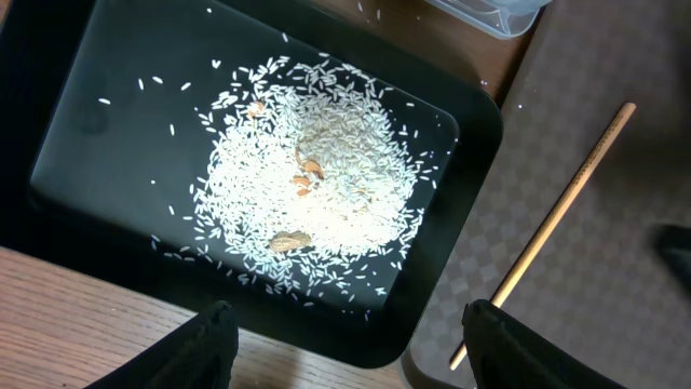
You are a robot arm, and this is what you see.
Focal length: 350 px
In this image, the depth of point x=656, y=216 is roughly 0.277 m.
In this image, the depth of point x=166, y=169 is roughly 0.227 m.
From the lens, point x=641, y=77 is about 0.262 m away.
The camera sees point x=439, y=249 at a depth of 0.237 m.
